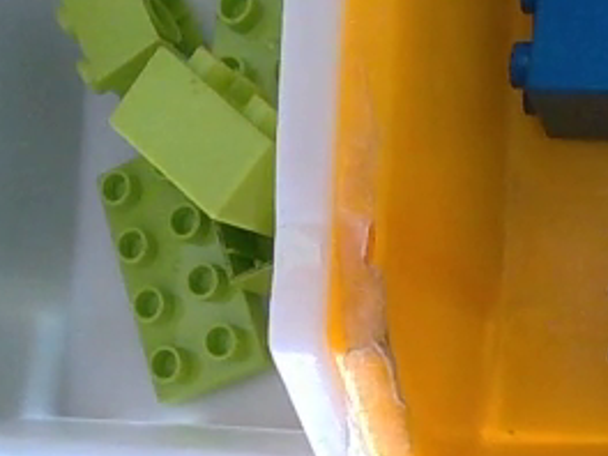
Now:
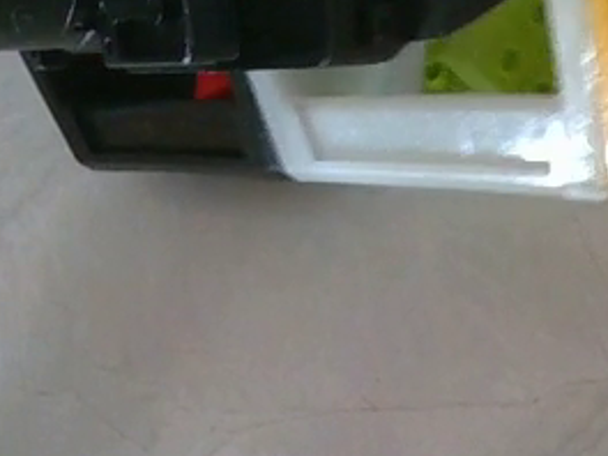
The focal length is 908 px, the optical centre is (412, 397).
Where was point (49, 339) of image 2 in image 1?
out of view
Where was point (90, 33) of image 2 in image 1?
moved
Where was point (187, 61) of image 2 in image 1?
moved
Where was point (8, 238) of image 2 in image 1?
out of view
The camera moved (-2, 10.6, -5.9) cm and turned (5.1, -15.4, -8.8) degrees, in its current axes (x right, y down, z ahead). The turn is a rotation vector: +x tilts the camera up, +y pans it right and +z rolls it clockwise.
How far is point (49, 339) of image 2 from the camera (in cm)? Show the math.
In image 1: out of view, so can't triangulate
Depth ≈ 41.9 cm
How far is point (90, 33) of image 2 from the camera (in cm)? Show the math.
In image 1: it moved, so can't triangulate
Depth ≈ 17.0 cm
